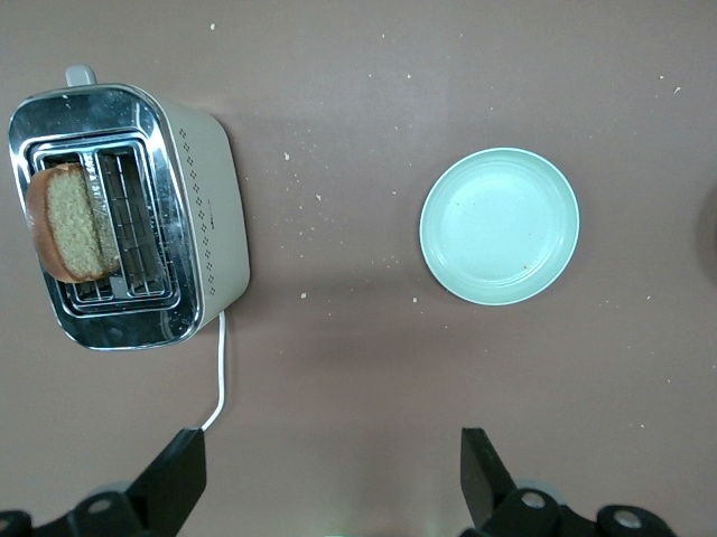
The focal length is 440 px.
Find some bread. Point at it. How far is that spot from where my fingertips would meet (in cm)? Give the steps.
Where the fingertips would meet: pixel (334, 437), depth ≈ 16.4 cm
Bread: pixel (65, 226), depth ≈ 37.2 cm
Forward = object depth − fingertip depth = 37.2 − 16.4 = 20.8 cm
Right of the fingertips ≈ -24.6 cm
Down from the fingertips ≈ -10.3 cm
Total distance = √(forward² + right² + down²) = √(20.8² + (-24.6)² + (-10.3)²) = 33.8 cm
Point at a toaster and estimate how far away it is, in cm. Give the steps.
Position in the image: (152, 156)
Edge pixels: (106, 84), (161, 345)
Size in the image = √((161 − 106)² + (345 − 84)²) = 267 px
Physical size ≈ 24.1 cm
Depth = focal length × physical size ÷ size in the image = 440 × 24.1 ÷ 267 = 39.7 cm
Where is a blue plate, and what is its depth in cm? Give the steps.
Position in the image: (501, 215)
Edge pixels: (420, 226), (578, 226)
Size in the image = 578 − 420 = 158 px
Physical size ≈ 19.6 cm
Depth = focal length × physical size ÷ size in the image = 440 × 19.6 ÷ 158 = 54.6 cm
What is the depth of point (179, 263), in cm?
40.6
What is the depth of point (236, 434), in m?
0.645
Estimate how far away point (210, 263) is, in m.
0.441
